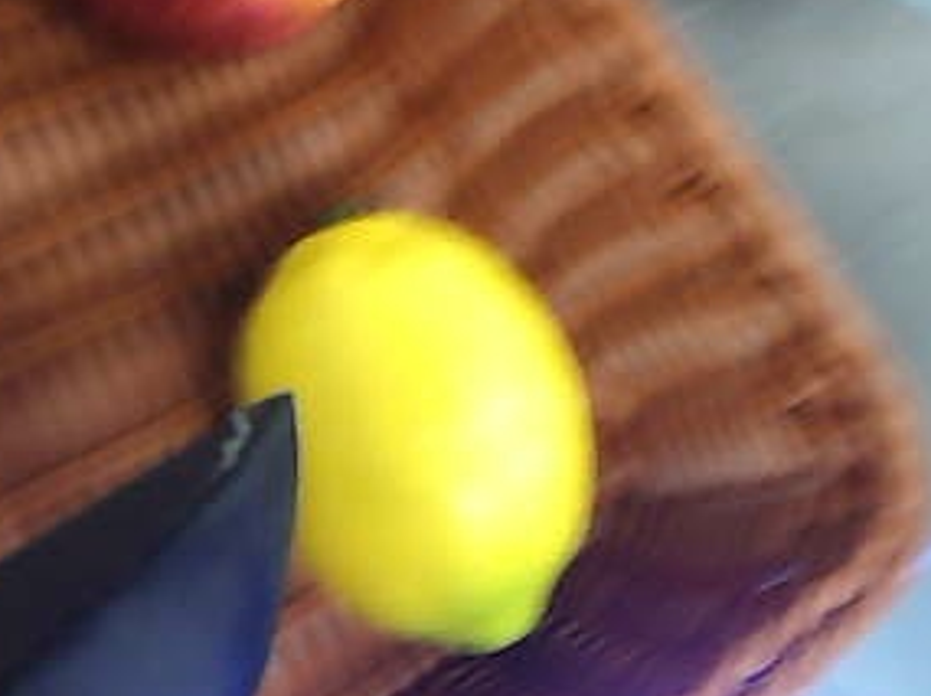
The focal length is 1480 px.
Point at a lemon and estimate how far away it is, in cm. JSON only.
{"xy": [423, 357], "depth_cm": 25.2}
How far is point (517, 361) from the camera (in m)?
0.26
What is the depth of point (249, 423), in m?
0.10
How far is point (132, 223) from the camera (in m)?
0.29
